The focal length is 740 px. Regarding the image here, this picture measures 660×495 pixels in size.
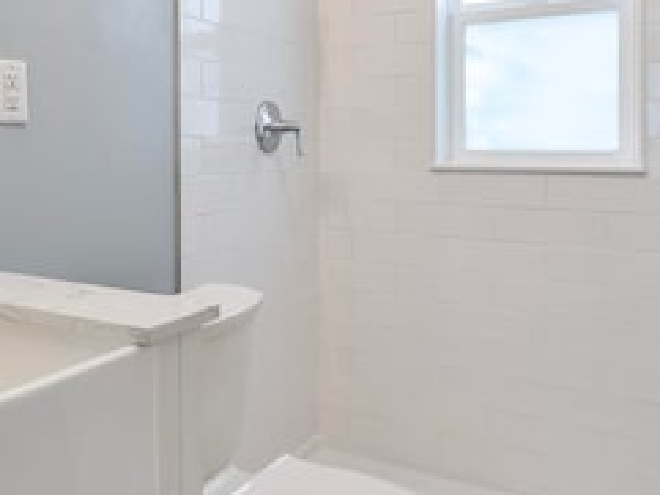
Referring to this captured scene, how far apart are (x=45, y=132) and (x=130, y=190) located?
10.7 inches

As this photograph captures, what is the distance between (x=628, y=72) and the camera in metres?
2.12

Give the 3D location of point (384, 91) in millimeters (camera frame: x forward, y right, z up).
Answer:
(2314, 158, 499)

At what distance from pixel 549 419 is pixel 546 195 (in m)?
0.63

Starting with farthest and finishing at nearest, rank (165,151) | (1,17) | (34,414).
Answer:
(165,151) → (1,17) → (34,414)

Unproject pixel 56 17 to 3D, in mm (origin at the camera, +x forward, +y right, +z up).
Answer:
(1339, -541, 453)

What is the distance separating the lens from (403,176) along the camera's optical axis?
232cm

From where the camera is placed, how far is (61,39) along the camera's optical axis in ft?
4.45

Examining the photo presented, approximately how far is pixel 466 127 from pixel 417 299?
0.55m

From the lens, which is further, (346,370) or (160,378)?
(346,370)

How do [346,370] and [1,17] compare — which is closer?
[1,17]

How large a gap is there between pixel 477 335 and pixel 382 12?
102 centimetres

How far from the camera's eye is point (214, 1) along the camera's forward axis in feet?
5.94

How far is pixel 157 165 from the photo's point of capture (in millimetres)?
1651

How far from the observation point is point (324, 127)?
7.94 feet

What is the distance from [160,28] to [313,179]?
91 cm

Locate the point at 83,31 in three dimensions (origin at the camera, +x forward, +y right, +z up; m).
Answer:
(1.41, -0.51, 0.44)

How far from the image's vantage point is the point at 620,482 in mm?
2231

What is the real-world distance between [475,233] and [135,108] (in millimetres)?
1129

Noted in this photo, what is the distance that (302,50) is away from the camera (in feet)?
7.44

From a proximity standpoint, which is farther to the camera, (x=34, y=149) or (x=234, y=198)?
(x=234, y=198)

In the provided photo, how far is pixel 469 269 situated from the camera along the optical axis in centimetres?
229

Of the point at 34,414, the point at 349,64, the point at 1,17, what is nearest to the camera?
the point at 34,414
